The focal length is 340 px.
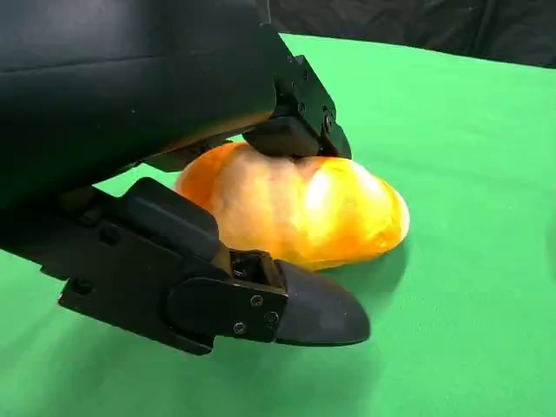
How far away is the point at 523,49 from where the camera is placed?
2.441 feet

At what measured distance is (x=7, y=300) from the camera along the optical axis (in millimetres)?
168

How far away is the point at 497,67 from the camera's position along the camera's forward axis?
361 mm

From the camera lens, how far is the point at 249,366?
13.9cm

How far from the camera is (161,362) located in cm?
14.2

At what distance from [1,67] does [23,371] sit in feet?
0.470

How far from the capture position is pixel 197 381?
0.135m

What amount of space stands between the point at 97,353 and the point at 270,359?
7.5 centimetres

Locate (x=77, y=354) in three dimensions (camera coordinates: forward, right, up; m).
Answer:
(0.146, -0.088, -0.063)

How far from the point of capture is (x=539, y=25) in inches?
27.93

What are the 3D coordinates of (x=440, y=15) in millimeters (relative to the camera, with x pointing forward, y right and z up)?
(795, 370, 460)

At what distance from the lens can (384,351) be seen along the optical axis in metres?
0.139

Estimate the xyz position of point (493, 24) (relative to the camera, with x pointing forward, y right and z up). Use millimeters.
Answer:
(756, 470, 416)

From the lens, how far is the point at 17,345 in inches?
5.91
